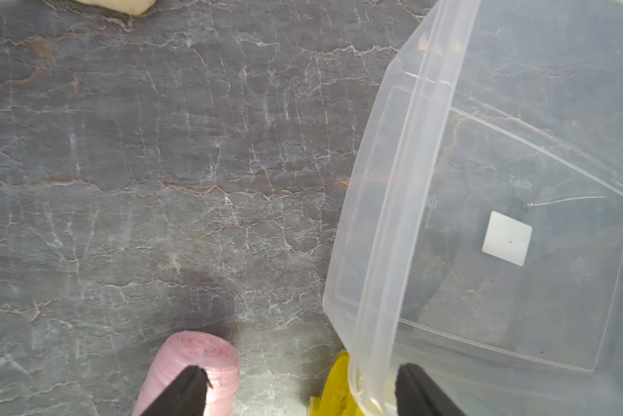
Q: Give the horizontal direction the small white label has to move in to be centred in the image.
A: left
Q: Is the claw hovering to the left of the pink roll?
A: no
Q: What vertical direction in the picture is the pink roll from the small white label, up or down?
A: down
